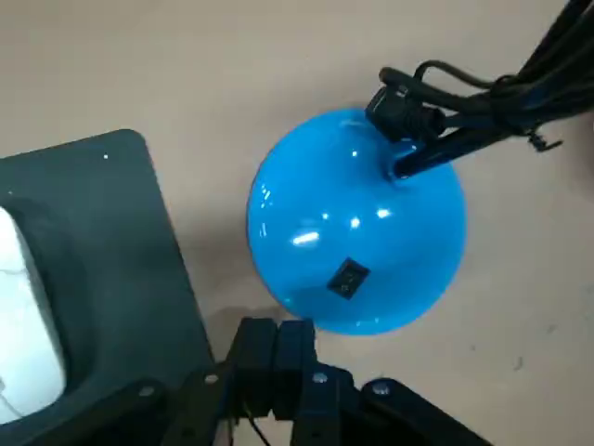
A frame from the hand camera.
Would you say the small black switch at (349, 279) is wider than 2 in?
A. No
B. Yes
A
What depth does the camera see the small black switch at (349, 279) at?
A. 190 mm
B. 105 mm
A
